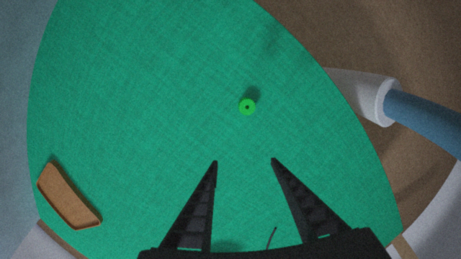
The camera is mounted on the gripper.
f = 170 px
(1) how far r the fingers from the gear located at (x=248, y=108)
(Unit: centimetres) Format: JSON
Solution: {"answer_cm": 7.8}
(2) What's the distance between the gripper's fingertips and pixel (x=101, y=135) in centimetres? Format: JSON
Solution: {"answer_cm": 24.5}
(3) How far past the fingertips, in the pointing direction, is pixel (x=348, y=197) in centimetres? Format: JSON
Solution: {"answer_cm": 9.1}
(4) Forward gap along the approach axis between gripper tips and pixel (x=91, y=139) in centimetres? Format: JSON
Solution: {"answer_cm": 8.3}
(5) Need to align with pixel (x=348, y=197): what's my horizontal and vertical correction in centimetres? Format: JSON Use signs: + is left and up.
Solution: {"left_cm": -25.1, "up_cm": -15.8}
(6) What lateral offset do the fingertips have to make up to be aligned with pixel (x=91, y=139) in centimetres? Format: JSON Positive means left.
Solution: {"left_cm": 26.0}
